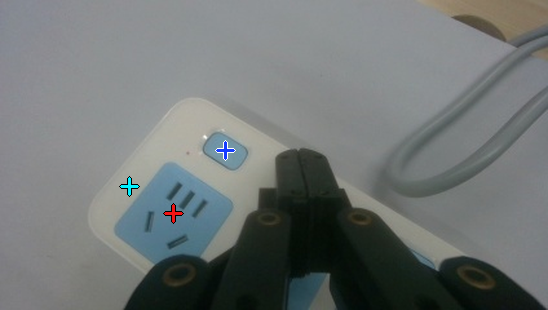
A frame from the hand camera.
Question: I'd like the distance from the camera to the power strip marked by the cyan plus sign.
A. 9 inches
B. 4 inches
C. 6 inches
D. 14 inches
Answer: B. 4 inches

